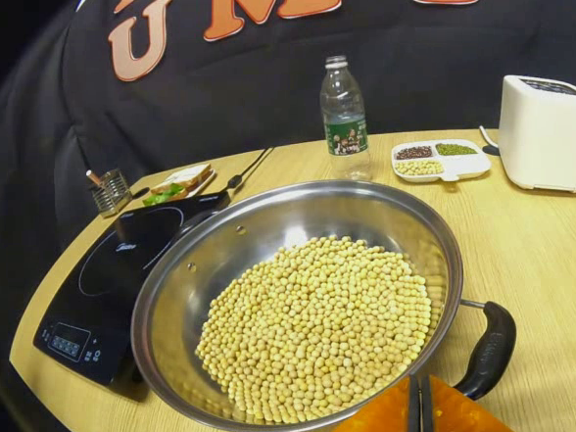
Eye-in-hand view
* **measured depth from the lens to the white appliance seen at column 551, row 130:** 27 centimeters
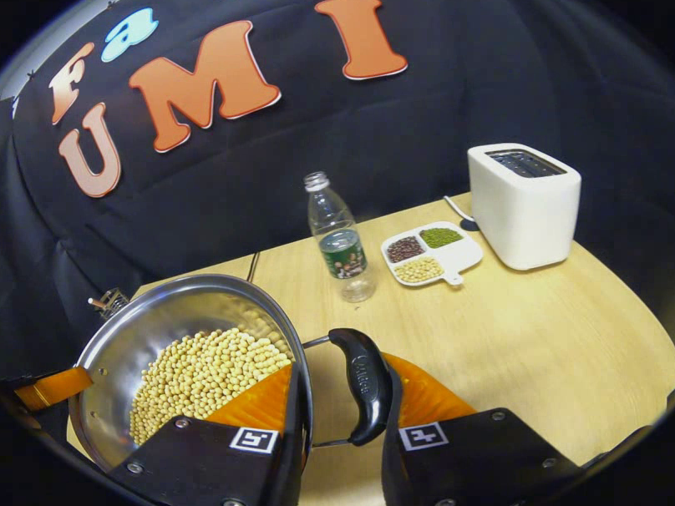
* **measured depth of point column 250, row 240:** 72 centimeters
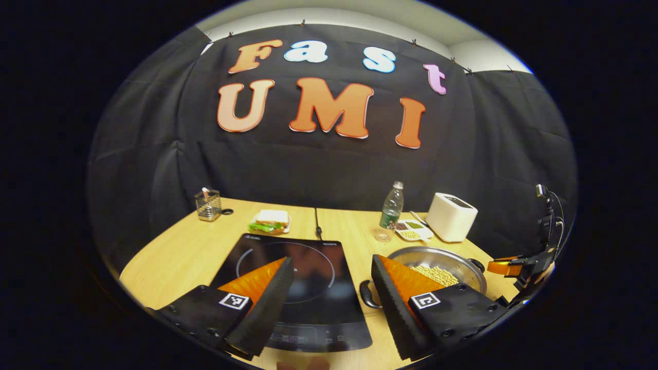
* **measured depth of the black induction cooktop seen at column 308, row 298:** 23 centimeters
